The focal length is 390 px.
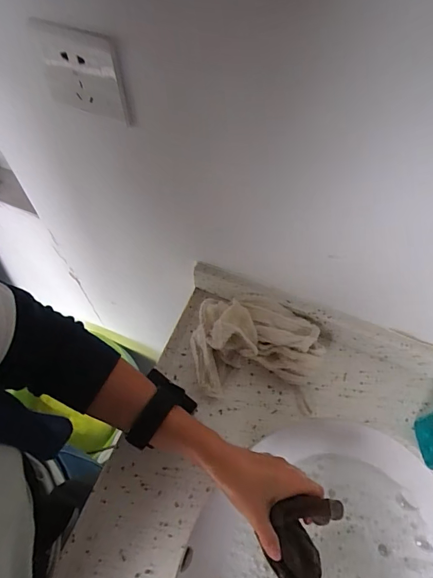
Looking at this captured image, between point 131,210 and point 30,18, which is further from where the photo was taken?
point 131,210

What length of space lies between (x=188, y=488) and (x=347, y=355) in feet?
0.843

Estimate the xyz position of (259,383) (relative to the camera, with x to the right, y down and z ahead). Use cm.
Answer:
(5.5, 12.0, 50.6)

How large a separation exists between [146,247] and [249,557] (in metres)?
0.425

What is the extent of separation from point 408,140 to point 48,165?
1.348ft

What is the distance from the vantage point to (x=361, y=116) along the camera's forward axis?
29.4 centimetres

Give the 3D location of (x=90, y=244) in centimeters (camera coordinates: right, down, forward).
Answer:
(-20.4, -7.2, 63.9)

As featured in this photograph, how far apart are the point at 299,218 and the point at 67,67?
0.895 feet

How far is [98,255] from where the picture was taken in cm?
66.0

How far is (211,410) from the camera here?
1.601 feet

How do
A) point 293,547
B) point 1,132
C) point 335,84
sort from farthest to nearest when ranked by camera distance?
point 1,132 > point 293,547 > point 335,84

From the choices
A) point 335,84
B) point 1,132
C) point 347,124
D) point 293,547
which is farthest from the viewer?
point 1,132

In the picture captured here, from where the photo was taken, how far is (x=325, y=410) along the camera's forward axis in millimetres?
491

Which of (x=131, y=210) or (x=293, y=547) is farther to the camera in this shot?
(x=131, y=210)

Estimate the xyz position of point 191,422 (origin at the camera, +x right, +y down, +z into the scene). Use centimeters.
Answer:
(-2.5, 13.3, 39.9)

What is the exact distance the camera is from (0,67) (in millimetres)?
382

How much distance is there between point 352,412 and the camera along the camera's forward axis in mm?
490

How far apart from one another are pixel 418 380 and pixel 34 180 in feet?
1.895

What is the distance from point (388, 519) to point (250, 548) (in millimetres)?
180

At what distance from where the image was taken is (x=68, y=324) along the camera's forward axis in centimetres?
40.3

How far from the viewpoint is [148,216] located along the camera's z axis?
0.515m

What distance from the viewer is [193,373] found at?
1.676ft

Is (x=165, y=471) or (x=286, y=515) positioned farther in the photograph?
(x=165, y=471)
